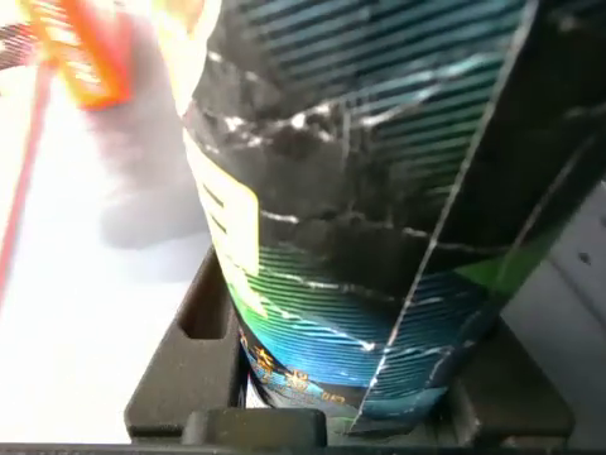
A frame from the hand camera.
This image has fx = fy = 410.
Between the point at 8,271 and the point at 100,66, the one that lies farther from the camera is the point at 100,66.
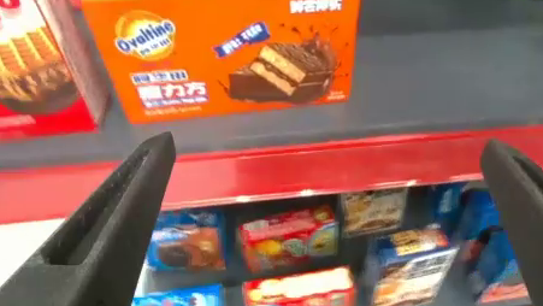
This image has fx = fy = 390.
Between the point at 420,10 and the point at 201,257, the one that lies farther from the camera is the point at 201,257.
